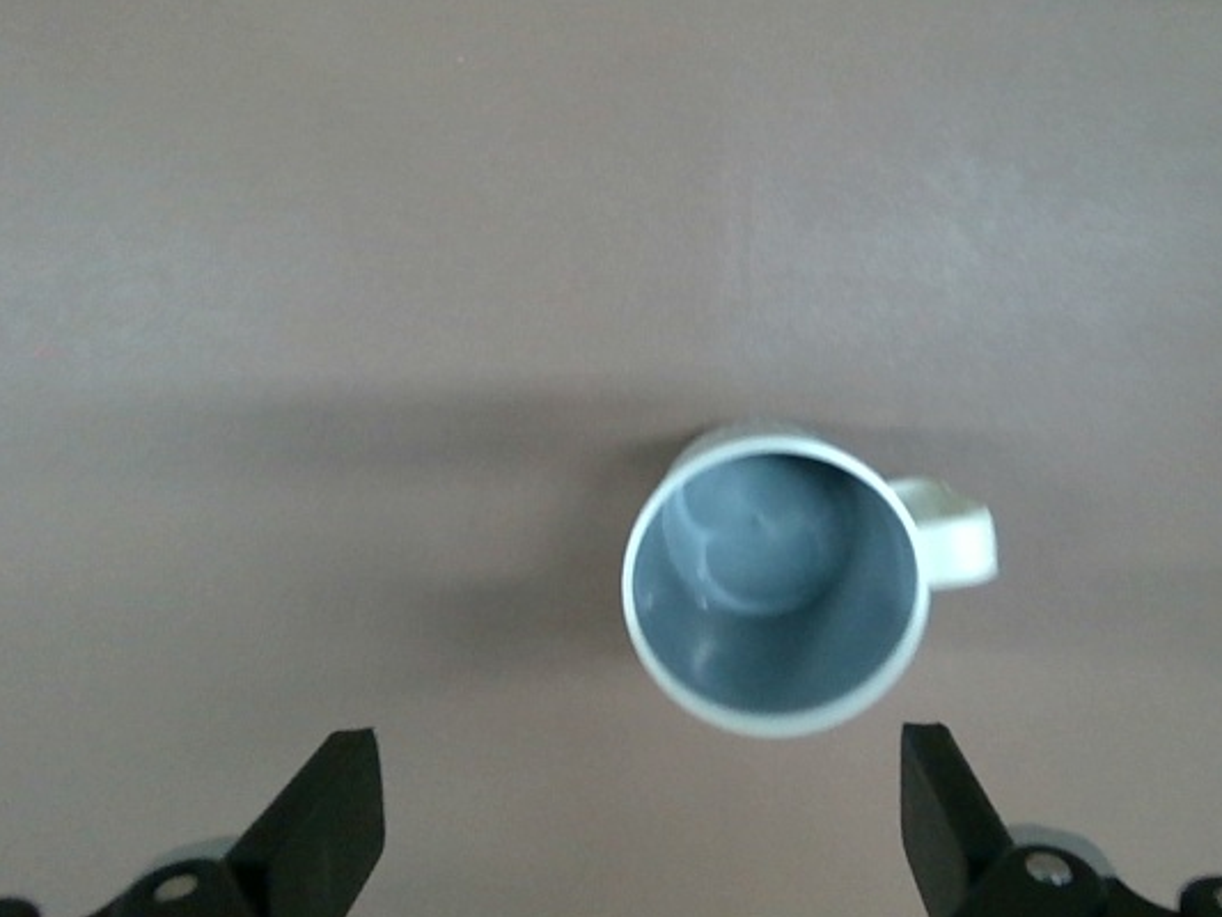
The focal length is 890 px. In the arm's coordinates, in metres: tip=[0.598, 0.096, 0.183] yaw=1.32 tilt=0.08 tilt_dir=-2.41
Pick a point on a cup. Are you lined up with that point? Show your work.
Cup: pixel (782, 567)
Going straight down, the gripper lands at: (696, 550)
Gap right in the picture ≈ 0.032 m
Gap up in the picture ≈ -0.006 m
Picture right, in the arm's axes = (cos(yaw), sin(yaw)) = (cos(1.32), sin(1.32)) = (0.248, 0.969)
Picture up, in the arm's axes = (-sin(yaw), cos(yaw)) = (-0.969, 0.248)
Move = gap right × picture right + gap up × picture up = 0.032 × (0.248, 0.969) + (-0.006) × (-0.969, 0.248) = (0.014, 0.030) m
Goal = tip + move = (0.598, 0.096) + (0.014, 0.030) = (0.612, 0.126) m
Length of the move = √(0.014² + 0.030²) = 0.033 m
Lined up (within 0.02 m)? 0.033 ≥ 0.02, so no
